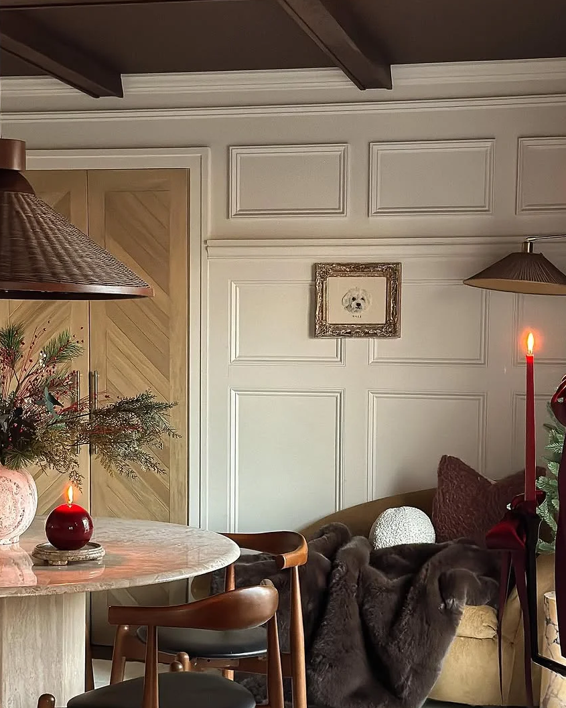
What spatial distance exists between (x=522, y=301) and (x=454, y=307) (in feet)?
1.02

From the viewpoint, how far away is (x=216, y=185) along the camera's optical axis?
16.8ft

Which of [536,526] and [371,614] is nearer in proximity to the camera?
[536,526]

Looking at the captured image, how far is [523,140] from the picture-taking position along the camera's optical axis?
4783mm

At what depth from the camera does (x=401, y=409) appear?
4926 millimetres

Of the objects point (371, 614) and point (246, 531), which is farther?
point (246, 531)

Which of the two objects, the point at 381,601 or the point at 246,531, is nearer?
the point at 381,601

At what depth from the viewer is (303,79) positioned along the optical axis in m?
4.98

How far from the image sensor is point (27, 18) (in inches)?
165

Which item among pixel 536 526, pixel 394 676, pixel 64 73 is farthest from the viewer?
pixel 64 73

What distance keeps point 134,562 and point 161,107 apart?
3.06 m

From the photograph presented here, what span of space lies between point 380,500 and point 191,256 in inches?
59.3

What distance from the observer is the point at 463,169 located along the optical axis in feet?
15.9

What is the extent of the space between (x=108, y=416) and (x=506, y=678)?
197cm

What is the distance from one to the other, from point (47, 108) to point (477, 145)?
7.07 feet

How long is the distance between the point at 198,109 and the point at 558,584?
163 inches

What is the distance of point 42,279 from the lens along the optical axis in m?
2.40

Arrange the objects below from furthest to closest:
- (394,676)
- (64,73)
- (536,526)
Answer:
(64,73) → (394,676) → (536,526)

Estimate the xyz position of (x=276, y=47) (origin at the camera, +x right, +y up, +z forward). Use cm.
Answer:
(-3, 133, 457)

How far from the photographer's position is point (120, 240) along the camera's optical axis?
519cm

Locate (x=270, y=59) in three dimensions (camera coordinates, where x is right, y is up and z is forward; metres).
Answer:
(-0.06, 1.34, 4.80)

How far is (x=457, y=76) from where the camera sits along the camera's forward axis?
4826 millimetres

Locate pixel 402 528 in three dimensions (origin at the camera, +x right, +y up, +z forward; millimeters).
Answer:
(508, -743, 4390)
